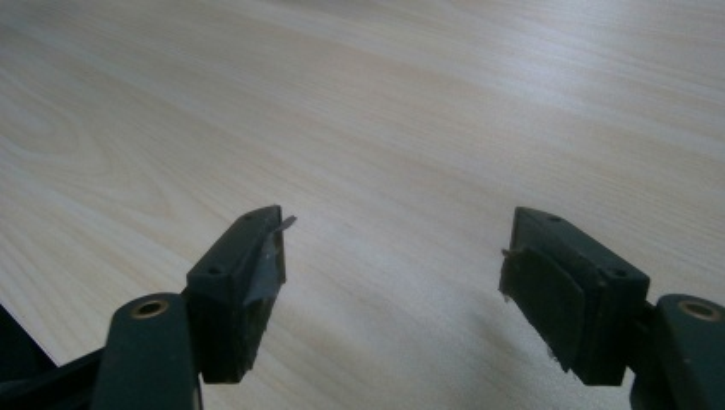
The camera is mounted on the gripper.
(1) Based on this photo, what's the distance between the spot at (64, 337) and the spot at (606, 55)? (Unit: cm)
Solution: 25.9 cm
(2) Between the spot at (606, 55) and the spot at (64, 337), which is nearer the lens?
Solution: The spot at (64, 337)
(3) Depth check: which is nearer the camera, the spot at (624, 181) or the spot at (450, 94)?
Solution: The spot at (624, 181)
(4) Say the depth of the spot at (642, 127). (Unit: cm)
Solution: 15.3 cm
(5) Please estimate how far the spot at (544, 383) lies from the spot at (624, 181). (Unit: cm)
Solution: 8.4 cm
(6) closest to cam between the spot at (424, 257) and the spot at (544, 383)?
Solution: The spot at (544, 383)
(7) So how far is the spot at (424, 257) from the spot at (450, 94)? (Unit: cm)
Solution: 8.5 cm
